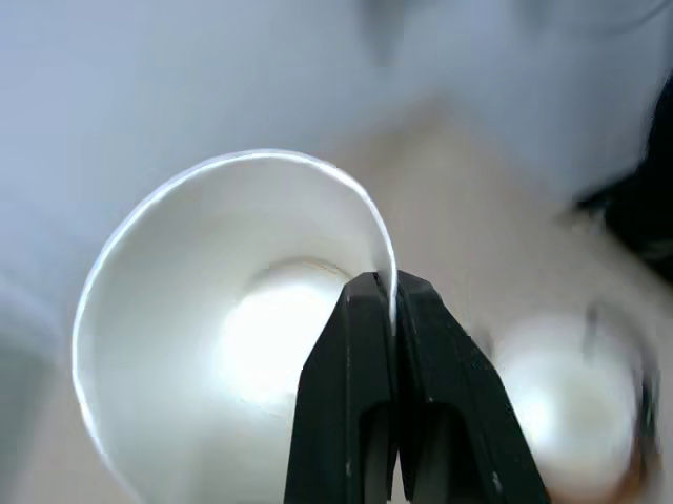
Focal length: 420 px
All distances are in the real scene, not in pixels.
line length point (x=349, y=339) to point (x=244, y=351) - 84 millimeters
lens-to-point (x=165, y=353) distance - 117 millimeters
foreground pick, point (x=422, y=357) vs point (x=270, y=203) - point (x=422, y=357)
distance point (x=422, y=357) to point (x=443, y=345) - 5 millimeters
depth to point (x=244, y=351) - 143 millimeters
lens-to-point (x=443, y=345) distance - 68 millimeters
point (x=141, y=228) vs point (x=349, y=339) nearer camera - point (x=349, y=339)
